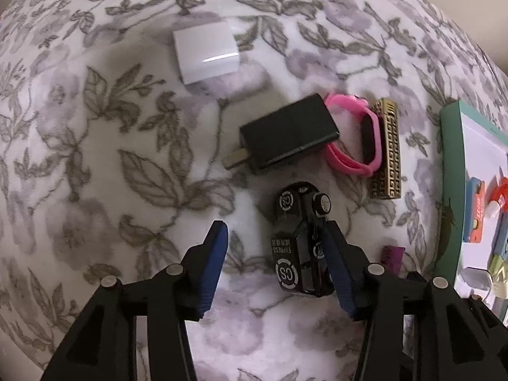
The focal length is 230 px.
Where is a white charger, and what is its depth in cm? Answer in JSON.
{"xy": [206, 48], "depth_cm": 13.7}
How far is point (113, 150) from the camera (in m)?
0.14
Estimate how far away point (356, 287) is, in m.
0.07
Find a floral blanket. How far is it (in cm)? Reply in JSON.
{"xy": [101, 175], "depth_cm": 13.2}
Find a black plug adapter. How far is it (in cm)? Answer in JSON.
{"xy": [303, 126], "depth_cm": 12.4}
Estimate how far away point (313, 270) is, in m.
0.12
